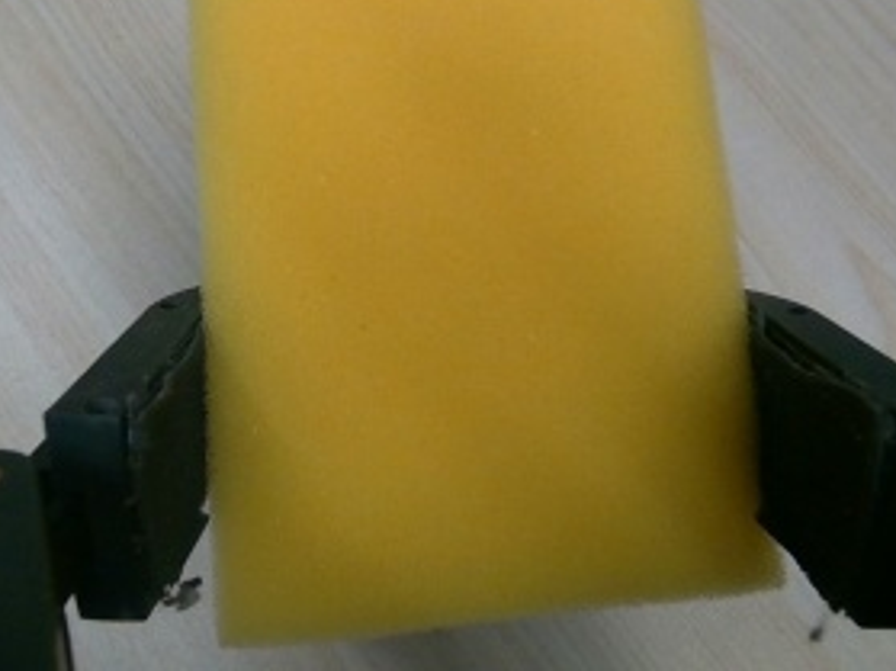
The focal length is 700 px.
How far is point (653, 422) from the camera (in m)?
0.084
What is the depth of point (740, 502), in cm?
8.4
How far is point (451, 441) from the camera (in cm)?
8.4
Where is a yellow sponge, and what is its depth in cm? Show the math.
Position in the image: (480, 390)
Endpoints: (206, 272), (732, 249)
Span in the image = √((732 − 206)² + (272 − 249)²) = 527 px
Real span ≈ 6.6 cm
Distance from the camera = focal length × real span ÷ span in the image = 700 × 6.6 ÷ 527 = 8.8 cm
